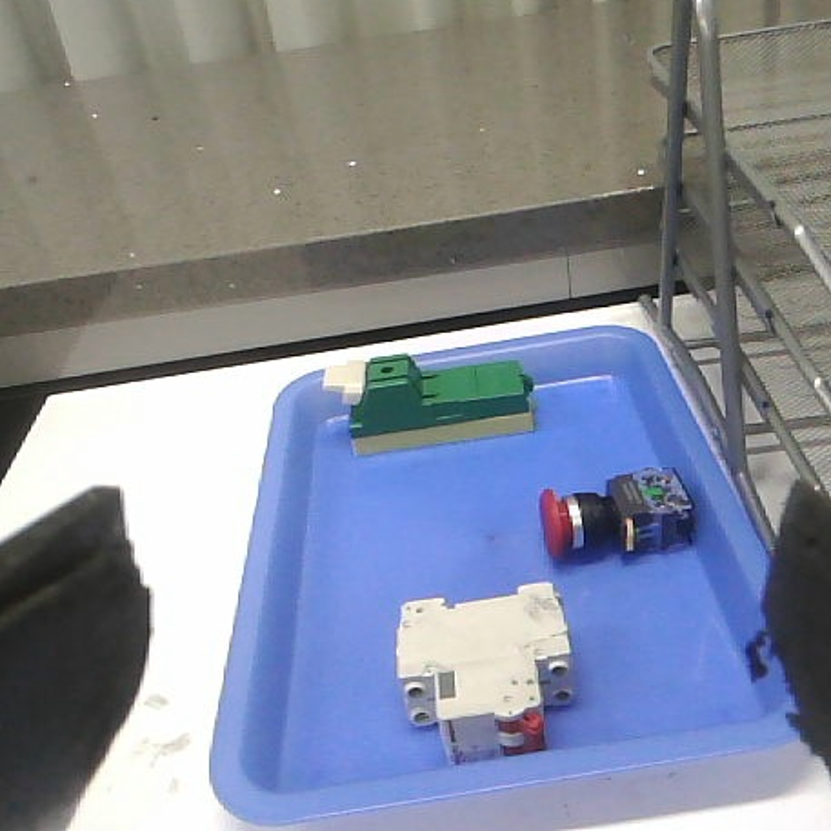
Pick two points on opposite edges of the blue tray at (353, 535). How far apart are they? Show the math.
True size: about 25.8 cm
Edge pixels: (238, 607), (752, 527)
Size in the image = sqrt((752 - 238)^2 + (607 - 527)^2) = 520 px
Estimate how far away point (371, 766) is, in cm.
39.2
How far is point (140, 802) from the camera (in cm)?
39.6
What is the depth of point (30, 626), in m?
0.077
